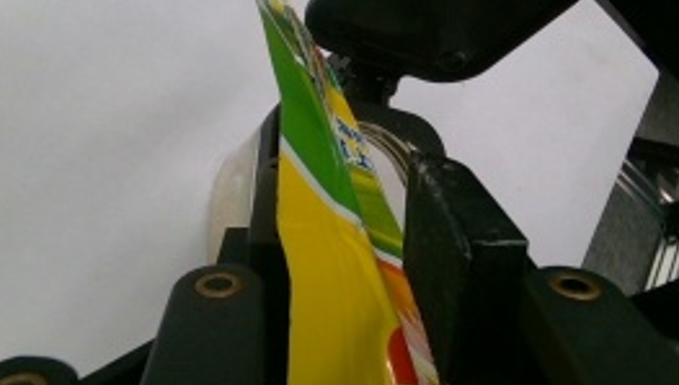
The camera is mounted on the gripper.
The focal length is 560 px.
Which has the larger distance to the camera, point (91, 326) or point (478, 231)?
point (91, 326)
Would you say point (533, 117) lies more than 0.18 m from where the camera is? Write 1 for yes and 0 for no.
1
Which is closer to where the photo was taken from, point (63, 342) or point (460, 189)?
point (460, 189)
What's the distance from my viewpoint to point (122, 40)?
around 0.259 m
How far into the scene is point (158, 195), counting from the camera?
around 0.251 m
